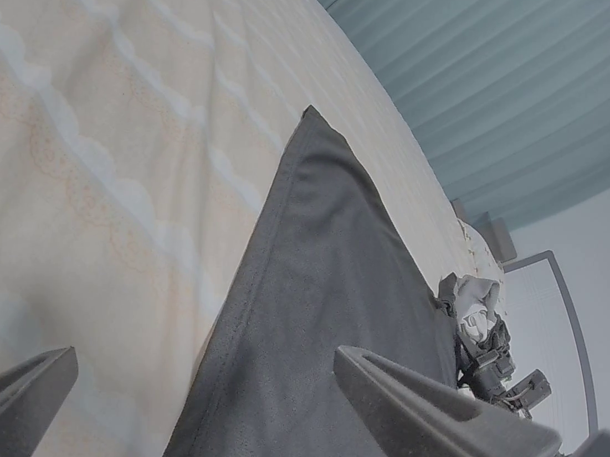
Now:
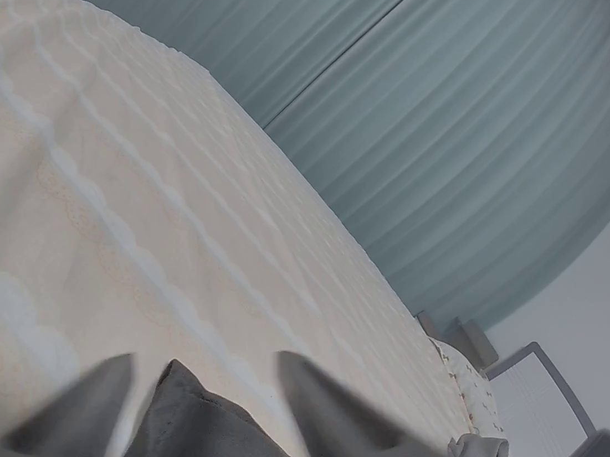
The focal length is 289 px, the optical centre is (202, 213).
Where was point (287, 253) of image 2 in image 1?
[347, 97]
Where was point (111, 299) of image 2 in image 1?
[286, 82]
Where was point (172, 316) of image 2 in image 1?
[304, 96]
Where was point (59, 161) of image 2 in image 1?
[249, 26]
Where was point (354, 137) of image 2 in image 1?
[408, 27]
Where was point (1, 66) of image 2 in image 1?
out of view
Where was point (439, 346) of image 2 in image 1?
[464, 227]
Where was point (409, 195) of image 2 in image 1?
[454, 89]
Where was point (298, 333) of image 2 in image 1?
[354, 133]
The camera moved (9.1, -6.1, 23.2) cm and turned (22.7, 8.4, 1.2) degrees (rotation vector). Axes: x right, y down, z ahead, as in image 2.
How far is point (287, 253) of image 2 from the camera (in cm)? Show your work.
Same point in image 1: (347, 97)
Lens distortion: too large to triangulate
Depth ≈ 35.4 cm
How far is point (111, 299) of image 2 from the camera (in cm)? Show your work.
Same point in image 1: (286, 82)
Lens distortion: too large to triangulate
Depth ≈ 13.3 cm
